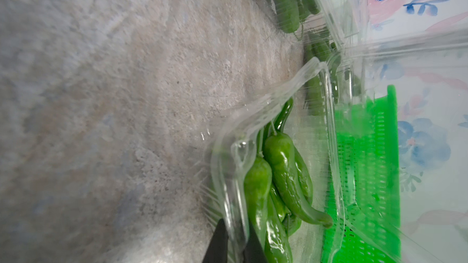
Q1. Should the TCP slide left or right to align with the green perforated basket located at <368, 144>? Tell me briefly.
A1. My answer: right.

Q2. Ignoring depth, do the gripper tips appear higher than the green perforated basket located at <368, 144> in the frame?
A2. No.

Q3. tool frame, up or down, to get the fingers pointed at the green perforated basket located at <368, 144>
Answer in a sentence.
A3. You'd move down.

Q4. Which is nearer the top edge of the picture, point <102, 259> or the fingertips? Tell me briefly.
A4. The fingertips are closer to the top edge than point <102, 259>.

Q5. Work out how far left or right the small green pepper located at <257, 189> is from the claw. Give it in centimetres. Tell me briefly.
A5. Something like 1.3 cm right.

